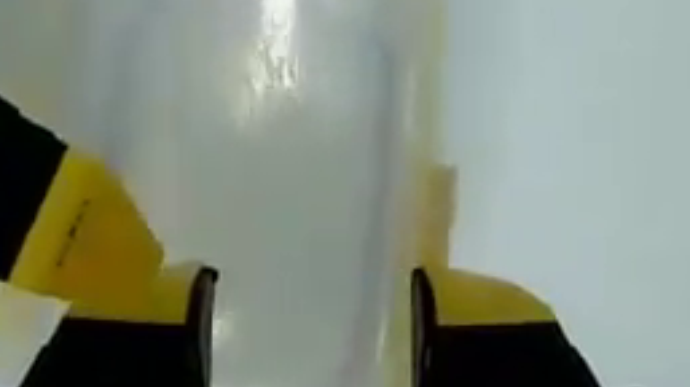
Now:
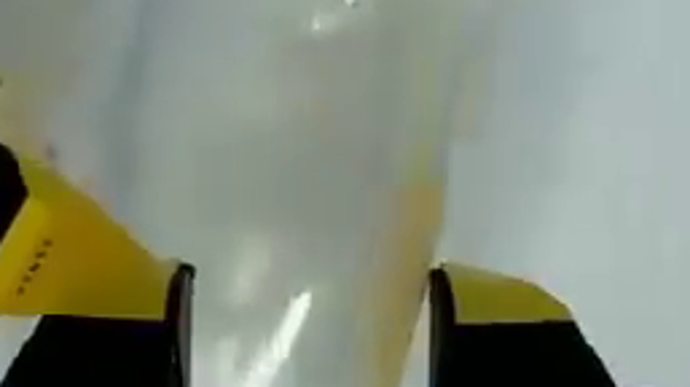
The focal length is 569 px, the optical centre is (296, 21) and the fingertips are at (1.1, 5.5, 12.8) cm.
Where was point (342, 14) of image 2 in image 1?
[329, 20]
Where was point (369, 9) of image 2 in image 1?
[356, 14]
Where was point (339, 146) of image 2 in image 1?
[332, 143]
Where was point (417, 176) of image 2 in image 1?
[406, 178]
